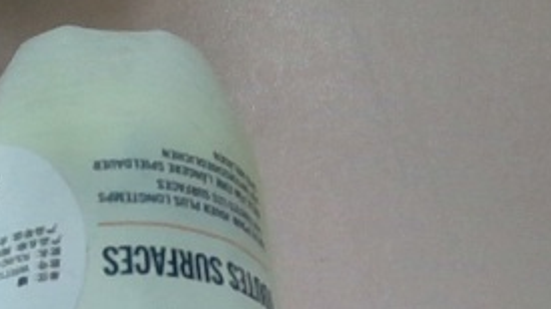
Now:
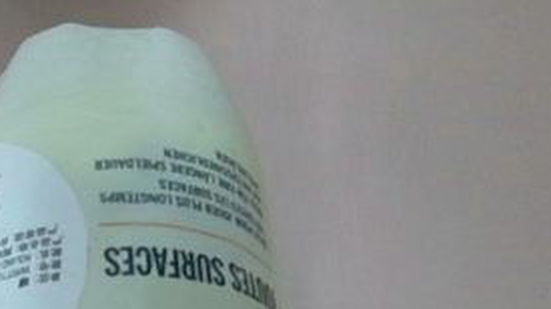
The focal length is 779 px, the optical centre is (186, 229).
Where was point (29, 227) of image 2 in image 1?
moved
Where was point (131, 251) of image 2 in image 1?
moved
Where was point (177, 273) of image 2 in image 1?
moved
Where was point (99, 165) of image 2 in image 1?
moved
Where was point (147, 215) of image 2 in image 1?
moved
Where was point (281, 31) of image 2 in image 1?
out of view
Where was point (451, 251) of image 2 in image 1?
out of view
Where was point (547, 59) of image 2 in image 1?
out of view
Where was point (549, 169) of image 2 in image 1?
out of view
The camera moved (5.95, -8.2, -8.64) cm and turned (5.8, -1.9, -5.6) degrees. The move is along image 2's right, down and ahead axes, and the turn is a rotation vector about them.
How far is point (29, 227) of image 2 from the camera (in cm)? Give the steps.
In image 1: it moved, so can't triangulate
Estimated depth ≈ 13.2 cm
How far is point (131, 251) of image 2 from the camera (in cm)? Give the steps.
In image 1: it moved, so can't triangulate
Estimated depth ≈ 12.8 cm
